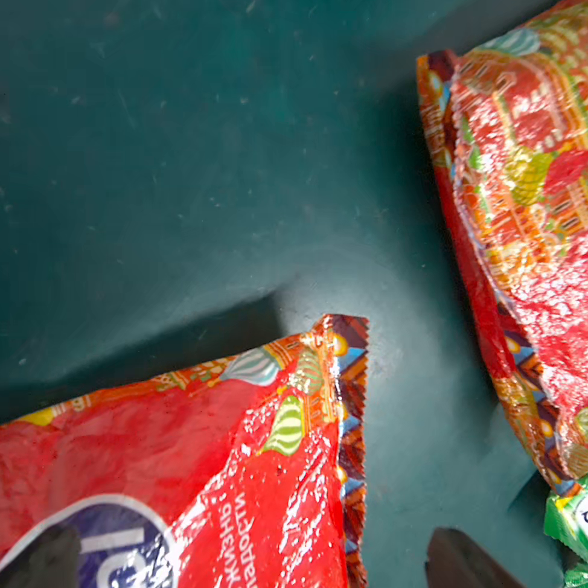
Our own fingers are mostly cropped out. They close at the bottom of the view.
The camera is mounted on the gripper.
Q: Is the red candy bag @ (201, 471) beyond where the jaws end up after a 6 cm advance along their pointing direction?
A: no
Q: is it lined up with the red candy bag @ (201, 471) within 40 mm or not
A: yes
